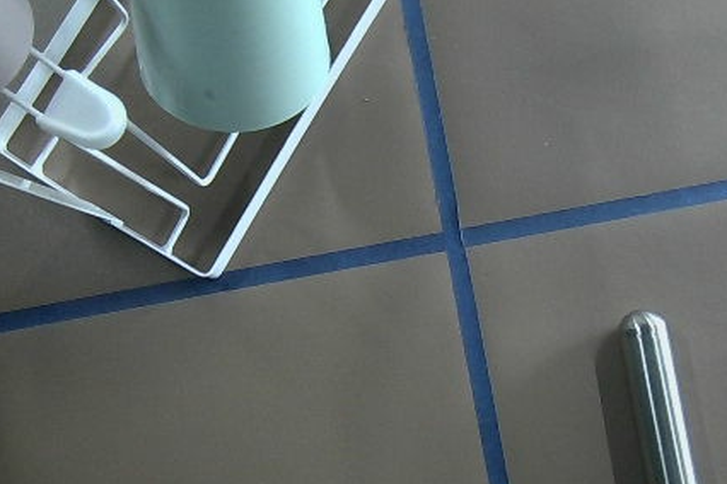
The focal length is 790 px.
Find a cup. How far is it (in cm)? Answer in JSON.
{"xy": [229, 26], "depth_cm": 27.3}
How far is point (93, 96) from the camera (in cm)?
24.7
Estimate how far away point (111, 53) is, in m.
0.403
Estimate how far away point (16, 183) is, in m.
0.316
